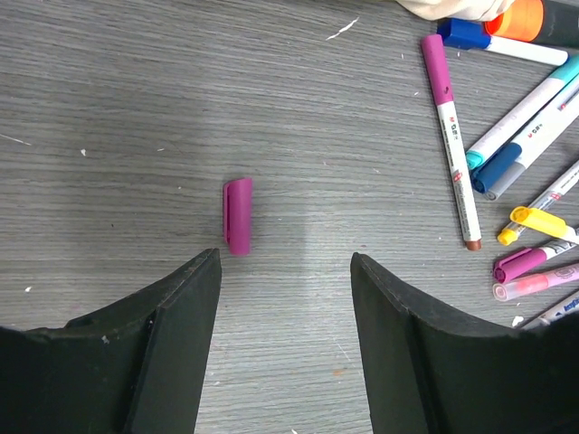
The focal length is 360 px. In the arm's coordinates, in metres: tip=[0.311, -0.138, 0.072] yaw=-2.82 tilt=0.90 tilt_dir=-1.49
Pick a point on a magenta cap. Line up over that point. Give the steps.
Magenta cap: pixel (238, 190)
Going straight down, the gripper lands at: (256, 245)
Gap right in the image ≈ -0.013 m
Gap up in the image ≈ 0.031 m
Image right, in the arm's axes = (cos(yaw), sin(yaw)) = (cos(-2.82), sin(-2.82)) = (-0.949, -0.316)
Image up, in the arm's axes = (-sin(yaw), cos(yaw)) = (0.316, -0.949)
Move = gap right × image right + gap up × image up = -0.013 × (-0.949, -0.316) + 0.031 × (0.316, -0.949) = (0.022, -0.025) m
Goal = tip + move = (0.311, -0.138) + (0.022, -0.025) = (0.333, -0.163) m
Distance to move = √(0.022² + (-0.025)²) = 0.033 m
Lined up already (within 0.02 m)? 0.033 ≥ 0.02, so no
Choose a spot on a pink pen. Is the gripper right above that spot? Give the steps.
Pink pen: pixel (531, 284)
Going straight down, the gripper lands at: (256, 245)
Gap right in the image ≈ 0.199 m
Gap up in the image ≈ -0.030 m
Image right, in the arm's axes = (cos(yaw), sin(yaw)) = (cos(-2.82), sin(-2.82)) = (-0.949, -0.316)
Image up, in the arm's axes = (-sin(yaw), cos(yaw)) = (0.316, -0.949)
Move = gap right × image right + gap up × image up = 0.199 × (-0.949, -0.316) + (-0.030) × (0.316, -0.949) = (-0.198, -0.034) m
Goal = tip + move = (0.311, -0.138) + (-0.198, -0.034) = (0.113, -0.172) m
Distance to move = √((-0.198)² + (-0.034)²) = 0.201 m
Lined up (within 0.02 m)? 0.201 ≥ 0.02, so no
